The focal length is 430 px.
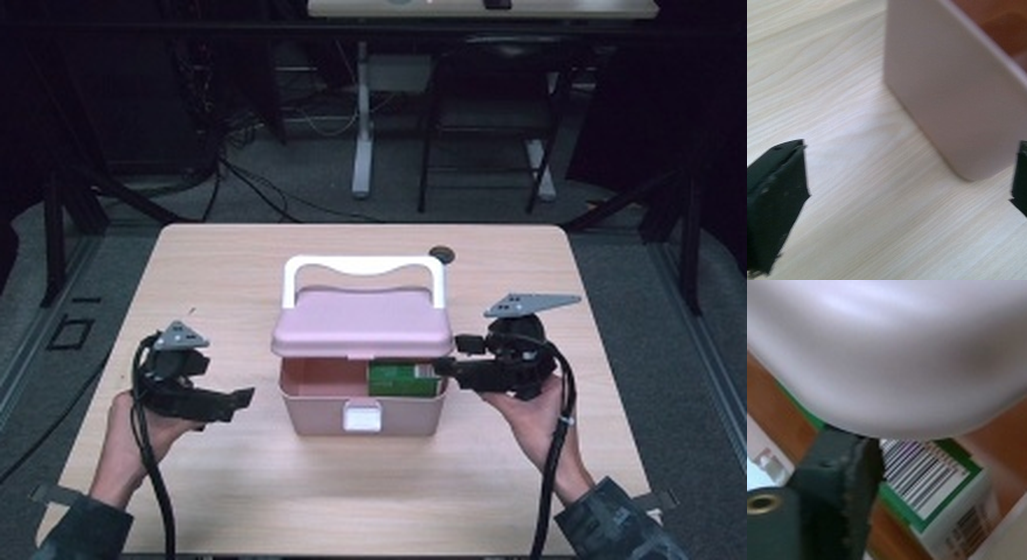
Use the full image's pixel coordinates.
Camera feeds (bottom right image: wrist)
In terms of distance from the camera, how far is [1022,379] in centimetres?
8.0

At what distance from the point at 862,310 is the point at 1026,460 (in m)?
0.228

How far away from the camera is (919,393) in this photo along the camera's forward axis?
7.2 cm

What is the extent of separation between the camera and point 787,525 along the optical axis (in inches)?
2.53

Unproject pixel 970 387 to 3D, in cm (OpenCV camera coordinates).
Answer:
(1.5, -0.6, 7.3)

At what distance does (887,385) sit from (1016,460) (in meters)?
0.222

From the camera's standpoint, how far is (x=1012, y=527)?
13.6 centimetres

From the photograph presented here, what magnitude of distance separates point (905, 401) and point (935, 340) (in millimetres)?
12

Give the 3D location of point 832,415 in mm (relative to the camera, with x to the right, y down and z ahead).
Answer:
(-10, -1, 81)

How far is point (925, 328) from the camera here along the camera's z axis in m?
0.068

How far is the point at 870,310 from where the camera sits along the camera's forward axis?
7.0 centimetres

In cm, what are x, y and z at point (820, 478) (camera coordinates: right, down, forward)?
(-1.1, 1.0, 7.3)

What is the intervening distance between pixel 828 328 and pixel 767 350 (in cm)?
2.4

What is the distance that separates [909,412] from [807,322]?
24mm

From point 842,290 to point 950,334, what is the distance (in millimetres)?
20

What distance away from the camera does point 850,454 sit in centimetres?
7.7

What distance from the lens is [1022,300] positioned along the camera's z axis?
2.91 inches

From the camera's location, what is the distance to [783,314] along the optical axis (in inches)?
3.27
